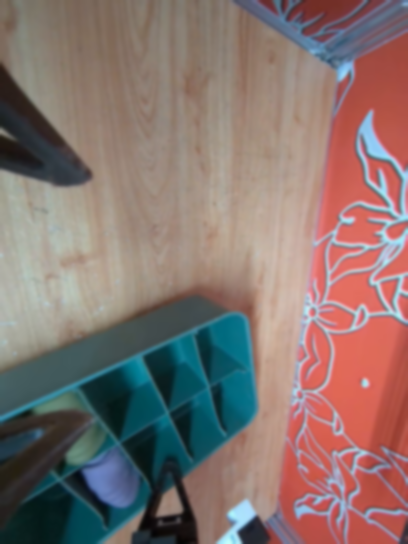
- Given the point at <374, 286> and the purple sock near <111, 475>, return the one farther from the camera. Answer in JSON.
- {"value": "point at <374, 286>"}
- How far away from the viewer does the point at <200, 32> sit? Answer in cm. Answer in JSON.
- {"value_cm": 31.5}
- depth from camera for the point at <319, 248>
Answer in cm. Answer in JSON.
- {"value_cm": 51.7}
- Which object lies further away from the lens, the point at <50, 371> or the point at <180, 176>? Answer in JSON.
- {"value": "point at <180, 176>"}
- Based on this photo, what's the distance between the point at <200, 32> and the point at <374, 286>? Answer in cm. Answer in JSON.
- {"value_cm": 46.3}
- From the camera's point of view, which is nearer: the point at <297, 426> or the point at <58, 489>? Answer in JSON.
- {"value": "point at <58, 489>"}
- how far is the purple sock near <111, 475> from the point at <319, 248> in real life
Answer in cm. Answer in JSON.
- {"value_cm": 53.0}
